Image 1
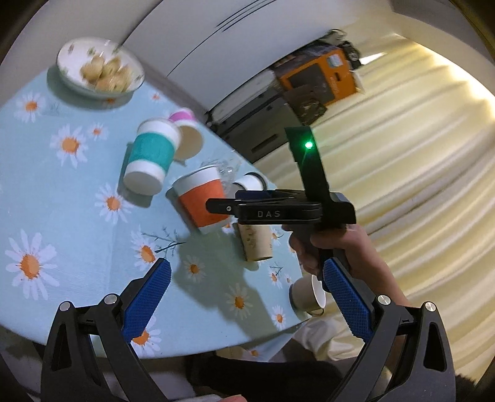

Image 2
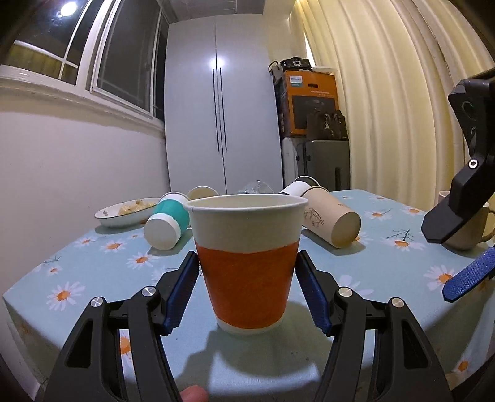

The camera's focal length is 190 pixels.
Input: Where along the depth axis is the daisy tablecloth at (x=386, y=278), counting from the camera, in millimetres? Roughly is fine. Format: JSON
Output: {"value_mm": 146}
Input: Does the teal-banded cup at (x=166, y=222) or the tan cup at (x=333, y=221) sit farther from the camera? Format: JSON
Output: {"value": "teal-banded cup"}
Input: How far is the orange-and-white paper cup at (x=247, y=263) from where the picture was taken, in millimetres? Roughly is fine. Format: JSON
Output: {"value_mm": 94}
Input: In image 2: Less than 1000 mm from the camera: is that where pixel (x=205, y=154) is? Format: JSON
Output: {"value": false}
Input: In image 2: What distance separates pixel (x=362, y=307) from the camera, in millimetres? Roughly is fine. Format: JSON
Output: {"value_mm": 63}
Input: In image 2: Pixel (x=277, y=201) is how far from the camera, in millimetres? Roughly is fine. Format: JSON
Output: {"value_mm": 139}
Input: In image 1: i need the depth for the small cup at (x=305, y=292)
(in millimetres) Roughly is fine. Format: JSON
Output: {"value_mm": 418}
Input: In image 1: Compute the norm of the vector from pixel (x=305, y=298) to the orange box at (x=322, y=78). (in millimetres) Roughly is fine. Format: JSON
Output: {"value_mm": 1412}
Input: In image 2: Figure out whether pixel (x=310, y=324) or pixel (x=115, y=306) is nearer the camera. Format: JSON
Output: {"value": "pixel (x=115, y=306)"}
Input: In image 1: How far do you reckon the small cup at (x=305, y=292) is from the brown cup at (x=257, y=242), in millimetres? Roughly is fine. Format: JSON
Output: {"value_mm": 197}
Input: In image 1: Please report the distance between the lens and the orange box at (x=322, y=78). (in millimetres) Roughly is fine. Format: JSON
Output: {"value_mm": 1101}
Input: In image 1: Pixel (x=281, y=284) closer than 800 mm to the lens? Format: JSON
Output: {"value": true}
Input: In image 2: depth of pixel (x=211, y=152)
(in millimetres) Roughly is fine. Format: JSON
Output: {"value_mm": 1583}
